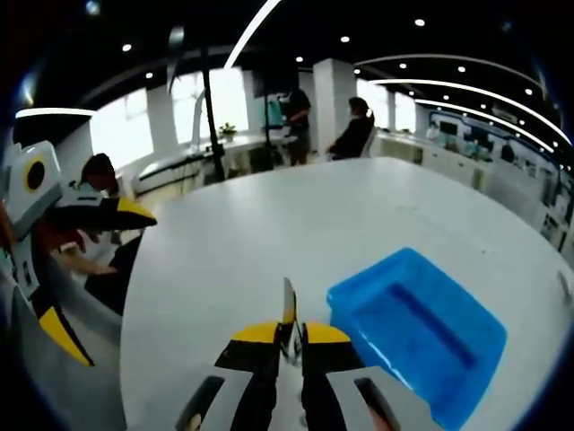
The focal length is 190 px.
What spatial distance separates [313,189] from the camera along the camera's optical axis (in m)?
0.503

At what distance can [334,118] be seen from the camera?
124.14 inches

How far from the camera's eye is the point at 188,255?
285mm

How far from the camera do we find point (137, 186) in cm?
320.6

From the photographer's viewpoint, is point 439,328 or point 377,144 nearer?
point 439,328

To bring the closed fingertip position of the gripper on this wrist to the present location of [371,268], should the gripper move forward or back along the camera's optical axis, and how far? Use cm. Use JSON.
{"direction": "forward", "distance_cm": 4.7}

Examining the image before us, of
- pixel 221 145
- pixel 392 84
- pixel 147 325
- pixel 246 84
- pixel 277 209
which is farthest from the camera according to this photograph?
pixel 392 84

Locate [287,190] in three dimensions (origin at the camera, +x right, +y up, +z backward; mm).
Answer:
(-7, 99, -498)

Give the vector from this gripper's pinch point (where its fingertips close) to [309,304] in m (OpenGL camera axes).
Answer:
(0.018, -0.024, -0.075)

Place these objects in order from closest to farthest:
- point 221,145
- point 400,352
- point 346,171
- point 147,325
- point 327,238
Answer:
point 400,352, point 147,325, point 327,238, point 346,171, point 221,145

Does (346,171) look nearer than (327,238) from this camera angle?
No

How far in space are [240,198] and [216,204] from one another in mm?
65

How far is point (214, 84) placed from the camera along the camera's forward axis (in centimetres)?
289.6

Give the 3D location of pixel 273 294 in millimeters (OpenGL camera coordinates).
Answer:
(-19, -78, -216)

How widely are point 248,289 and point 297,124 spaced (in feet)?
7.675

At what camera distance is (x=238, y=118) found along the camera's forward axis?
139.44 inches

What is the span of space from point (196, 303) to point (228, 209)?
26.1 cm

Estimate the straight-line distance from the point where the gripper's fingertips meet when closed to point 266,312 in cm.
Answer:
8.1

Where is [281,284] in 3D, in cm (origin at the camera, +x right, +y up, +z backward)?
(-1.1, -7.0, -23.0)

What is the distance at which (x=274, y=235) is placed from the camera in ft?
1.056

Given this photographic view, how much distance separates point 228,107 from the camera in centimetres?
329.6

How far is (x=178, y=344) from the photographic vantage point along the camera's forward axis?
5.94 inches

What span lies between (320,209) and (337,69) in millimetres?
3818

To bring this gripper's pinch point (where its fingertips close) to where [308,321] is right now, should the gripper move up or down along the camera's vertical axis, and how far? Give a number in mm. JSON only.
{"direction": "down", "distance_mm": 35}

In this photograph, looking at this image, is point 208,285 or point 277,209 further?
point 277,209

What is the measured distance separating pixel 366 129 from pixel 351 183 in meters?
1.213

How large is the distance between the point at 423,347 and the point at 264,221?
331 mm
